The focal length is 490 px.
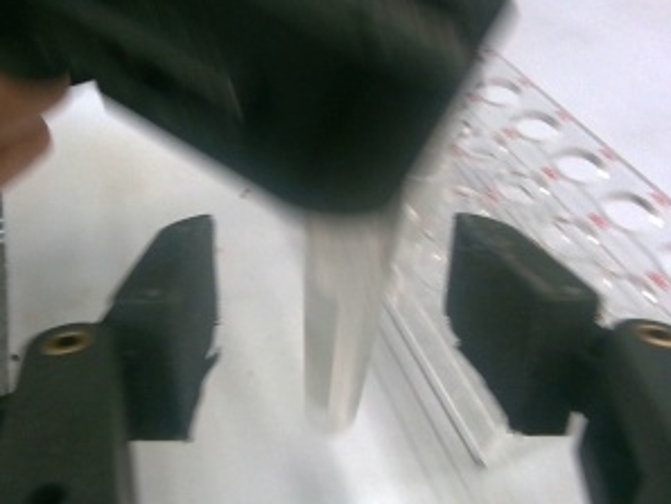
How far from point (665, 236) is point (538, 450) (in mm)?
88

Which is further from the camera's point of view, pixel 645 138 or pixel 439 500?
pixel 645 138

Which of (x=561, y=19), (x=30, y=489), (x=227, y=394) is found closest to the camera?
(x=30, y=489)

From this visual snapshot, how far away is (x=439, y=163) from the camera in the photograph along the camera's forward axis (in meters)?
0.18

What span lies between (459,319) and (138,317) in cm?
7.7

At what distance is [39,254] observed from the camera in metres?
0.24

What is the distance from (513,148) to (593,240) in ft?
0.15

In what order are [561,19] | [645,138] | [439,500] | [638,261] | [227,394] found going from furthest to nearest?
[561,19], [645,138], [227,394], [439,500], [638,261]

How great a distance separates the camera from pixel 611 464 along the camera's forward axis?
0.09m

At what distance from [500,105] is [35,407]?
189 millimetres

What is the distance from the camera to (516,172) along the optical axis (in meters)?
0.18

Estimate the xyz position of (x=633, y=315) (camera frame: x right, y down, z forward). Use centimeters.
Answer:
(8.2, 1.8, 14.1)

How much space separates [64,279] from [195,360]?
0.17m

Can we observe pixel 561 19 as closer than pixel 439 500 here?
No

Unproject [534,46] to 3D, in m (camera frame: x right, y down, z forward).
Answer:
(0.136, -0.142, 0.351)

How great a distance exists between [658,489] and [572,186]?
120mm

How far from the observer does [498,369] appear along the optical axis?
0.11 metres

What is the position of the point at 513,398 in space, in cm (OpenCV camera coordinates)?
(3.7, 3.1, 10.6)

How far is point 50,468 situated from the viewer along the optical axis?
2.46 inches

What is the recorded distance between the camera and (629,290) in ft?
0.48

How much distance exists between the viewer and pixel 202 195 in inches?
10.58

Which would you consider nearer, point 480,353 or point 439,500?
point 480,353

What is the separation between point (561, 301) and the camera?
0.313 ft
